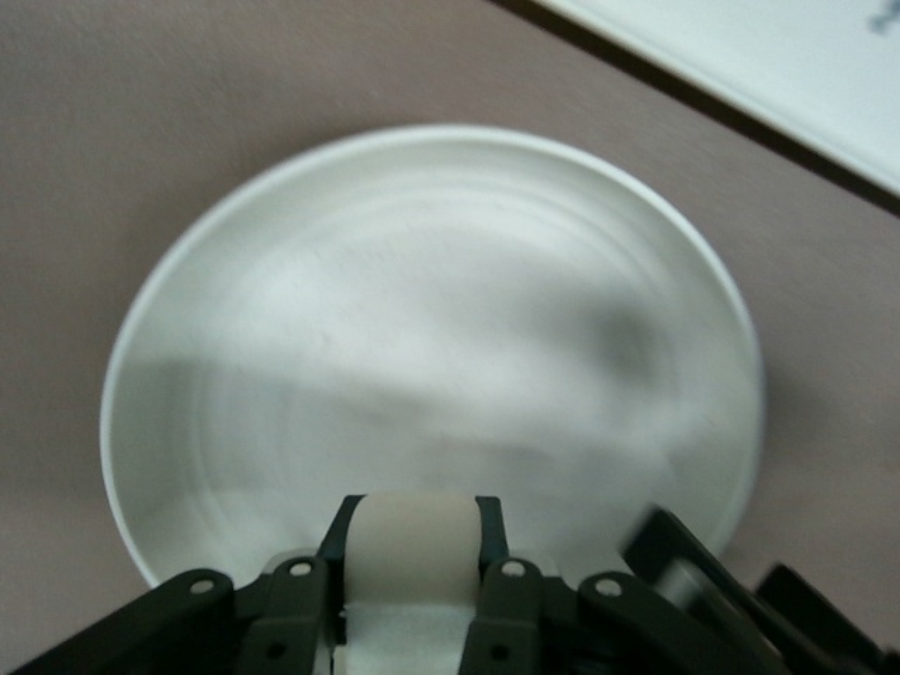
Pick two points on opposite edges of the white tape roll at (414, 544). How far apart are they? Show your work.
Actual span ≈ 2.8 cm
Opposite edges: (345, 584), (478, 584)
Apparent span = 478 - 345 = 133 px
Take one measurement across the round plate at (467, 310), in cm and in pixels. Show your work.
Actual span ≈ 19.1 cm
Opposite edges: (113, 357), (757, 352)
Apparent span = √((757 - 113)² + (357 - 352)²) = 644 px
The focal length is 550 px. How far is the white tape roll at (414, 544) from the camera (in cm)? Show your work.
Depth = focal length × actual span / apparent span = 550 × 2.8 / 133 = 11.6 cm
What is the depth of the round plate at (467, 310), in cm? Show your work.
Depth = focal length × actual span / apparent span = 550 × 19.1 / 644 = 16.3 cm
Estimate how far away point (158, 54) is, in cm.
13.8
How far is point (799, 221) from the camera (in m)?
0.170
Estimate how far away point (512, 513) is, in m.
0.182
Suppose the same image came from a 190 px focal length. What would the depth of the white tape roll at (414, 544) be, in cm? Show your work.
Depth = focal length × actual span / apparent span = 190 × 2.8 / 133 = 4.0 cm
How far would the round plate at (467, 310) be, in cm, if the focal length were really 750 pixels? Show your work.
Depth = focal length × actual span / apparent span = 750 × 19.1 / 644 = 22.2 cm
